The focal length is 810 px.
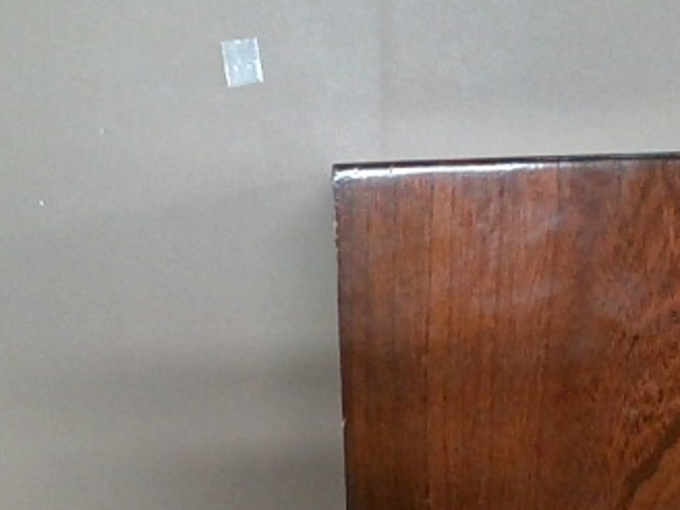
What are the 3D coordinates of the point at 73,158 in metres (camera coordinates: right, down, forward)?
(-0.181, -0.065, 0.551)

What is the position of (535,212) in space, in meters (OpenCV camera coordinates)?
(0.085, -0.018, 0.351)

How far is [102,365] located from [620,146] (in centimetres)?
39.0

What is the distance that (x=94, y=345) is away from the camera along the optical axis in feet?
1.842

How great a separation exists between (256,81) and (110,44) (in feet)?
0.325

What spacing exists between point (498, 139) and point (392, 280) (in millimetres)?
232

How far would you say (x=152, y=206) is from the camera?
1.817 ft

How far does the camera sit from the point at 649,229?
1.149ft

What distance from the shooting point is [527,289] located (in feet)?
1.163

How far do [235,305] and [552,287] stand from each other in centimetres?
26.6

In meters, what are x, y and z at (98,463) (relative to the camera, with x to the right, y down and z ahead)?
(-0.174, 0.150, 0.568)

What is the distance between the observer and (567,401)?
35.8 cm

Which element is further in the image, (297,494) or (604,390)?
(297,494)

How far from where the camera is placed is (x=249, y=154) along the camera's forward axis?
551mm

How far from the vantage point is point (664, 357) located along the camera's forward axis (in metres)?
0.355

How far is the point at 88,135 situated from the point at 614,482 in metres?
0.397

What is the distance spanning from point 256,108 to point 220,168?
47mm

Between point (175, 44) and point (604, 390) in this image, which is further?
point (175, 44)

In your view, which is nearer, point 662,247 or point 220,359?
point 662,247

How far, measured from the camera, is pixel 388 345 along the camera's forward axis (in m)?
0.357

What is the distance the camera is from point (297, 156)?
552 millimetres
